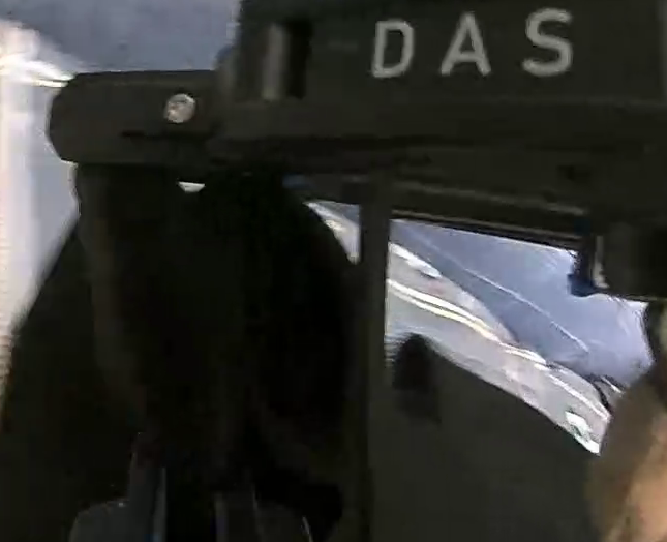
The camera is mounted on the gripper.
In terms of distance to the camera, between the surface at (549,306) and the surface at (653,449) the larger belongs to the surface at (549,306).
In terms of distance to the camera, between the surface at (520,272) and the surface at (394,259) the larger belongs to the surface at (520,272).
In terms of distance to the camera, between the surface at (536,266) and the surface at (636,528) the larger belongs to the surface at (536,266).
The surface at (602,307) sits 0.743 metres from the camera.
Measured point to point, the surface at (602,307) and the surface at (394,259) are 0.355 metres apart.
